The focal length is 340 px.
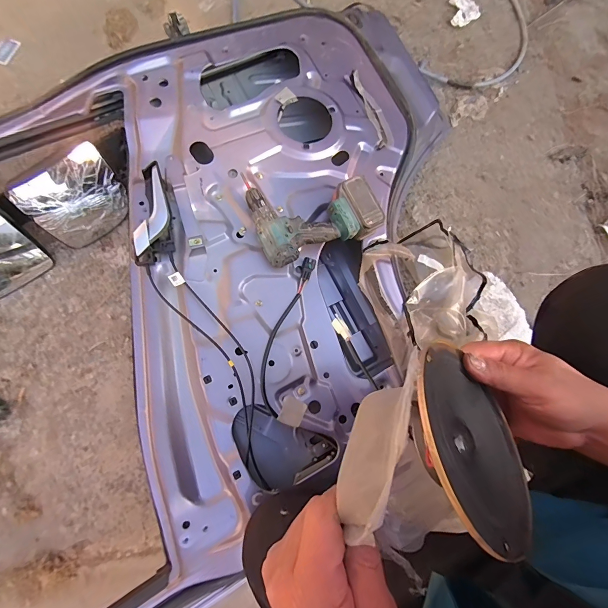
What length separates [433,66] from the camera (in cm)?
100.8

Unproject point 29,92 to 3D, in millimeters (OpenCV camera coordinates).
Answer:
(-788, -606, 976)

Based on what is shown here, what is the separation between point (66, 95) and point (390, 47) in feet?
2.562

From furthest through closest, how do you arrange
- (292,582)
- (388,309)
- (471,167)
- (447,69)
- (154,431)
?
1. (447,69)
2. (471,167)
3. (388,309)
4. (154,431)
5. (292,582)

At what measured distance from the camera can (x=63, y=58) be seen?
100.4 cm

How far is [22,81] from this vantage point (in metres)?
0.986

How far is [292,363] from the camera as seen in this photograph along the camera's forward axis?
64.7 centimetres

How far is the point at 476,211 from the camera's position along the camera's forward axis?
0.887 meters

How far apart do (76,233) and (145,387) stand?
496 mm

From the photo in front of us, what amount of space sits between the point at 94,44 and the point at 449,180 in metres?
1.106

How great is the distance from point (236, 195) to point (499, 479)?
635 mm

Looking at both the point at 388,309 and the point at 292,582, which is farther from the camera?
the point at 388,309

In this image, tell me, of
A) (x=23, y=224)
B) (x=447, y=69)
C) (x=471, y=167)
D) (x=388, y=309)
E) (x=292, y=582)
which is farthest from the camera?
(x=447, y=69)

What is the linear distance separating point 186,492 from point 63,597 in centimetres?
41.0

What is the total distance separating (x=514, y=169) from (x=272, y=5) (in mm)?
879

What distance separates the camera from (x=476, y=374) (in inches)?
11.99

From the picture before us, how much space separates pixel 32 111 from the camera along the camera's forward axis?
2.381ft

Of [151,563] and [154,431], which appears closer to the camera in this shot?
[154,431]

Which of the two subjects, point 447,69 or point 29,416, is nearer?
point 29,416

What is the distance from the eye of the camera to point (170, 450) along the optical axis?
601mm

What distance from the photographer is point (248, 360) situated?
2.054 feet

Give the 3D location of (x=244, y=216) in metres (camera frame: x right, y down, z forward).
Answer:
(-0.123, -0.179, 0.701)

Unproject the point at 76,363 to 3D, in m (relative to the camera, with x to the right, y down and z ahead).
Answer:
(-0.531, 0.139, 0.796)
